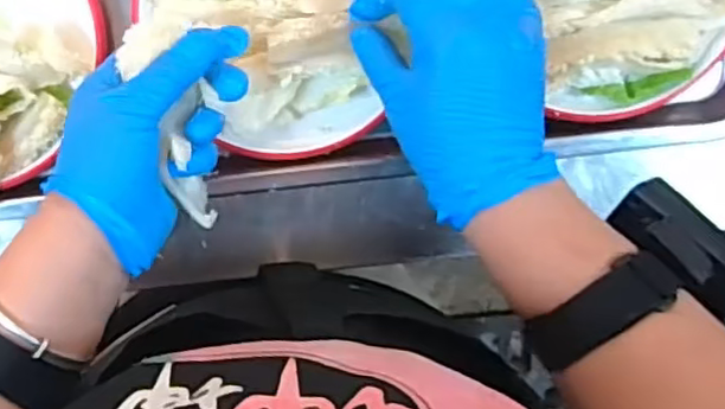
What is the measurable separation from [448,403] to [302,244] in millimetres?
226

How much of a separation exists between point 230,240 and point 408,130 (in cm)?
14.6

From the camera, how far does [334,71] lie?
451 mm

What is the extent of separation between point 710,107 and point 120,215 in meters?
0.367

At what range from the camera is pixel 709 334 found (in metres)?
0.360

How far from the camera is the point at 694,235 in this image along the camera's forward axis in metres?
0.393

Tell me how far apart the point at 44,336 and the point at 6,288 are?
0.093ft

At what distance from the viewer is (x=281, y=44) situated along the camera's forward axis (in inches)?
16.92

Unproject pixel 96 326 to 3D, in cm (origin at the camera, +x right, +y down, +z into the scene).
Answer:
(-12.6, 5.9, 34.3)

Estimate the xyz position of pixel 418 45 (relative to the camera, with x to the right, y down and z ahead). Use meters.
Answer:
(0.026, -0.082, 0.396)

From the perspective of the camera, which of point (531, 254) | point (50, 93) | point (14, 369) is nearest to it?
point (14, 369)

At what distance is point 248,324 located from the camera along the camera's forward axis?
371 millimetres

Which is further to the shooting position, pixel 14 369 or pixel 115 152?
pixel 115 152

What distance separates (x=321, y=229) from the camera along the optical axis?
1.610ft

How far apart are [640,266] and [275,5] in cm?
23.0

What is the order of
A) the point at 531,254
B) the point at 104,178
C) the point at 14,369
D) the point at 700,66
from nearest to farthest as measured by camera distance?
the point at 14,369 < the point at 104,178 < the point at 531,254 < the point at 700,66

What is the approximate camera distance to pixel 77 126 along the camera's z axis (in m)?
0.357

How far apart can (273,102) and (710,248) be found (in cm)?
23.0

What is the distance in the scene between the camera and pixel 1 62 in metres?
0.405

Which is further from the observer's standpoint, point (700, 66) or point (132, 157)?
point (700, 66)

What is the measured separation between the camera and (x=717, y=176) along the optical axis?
53.2cm

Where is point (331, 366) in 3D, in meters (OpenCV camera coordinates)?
(-0.014, 0.062, 0.293)

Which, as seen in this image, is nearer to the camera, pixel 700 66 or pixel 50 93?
pixel 50 93
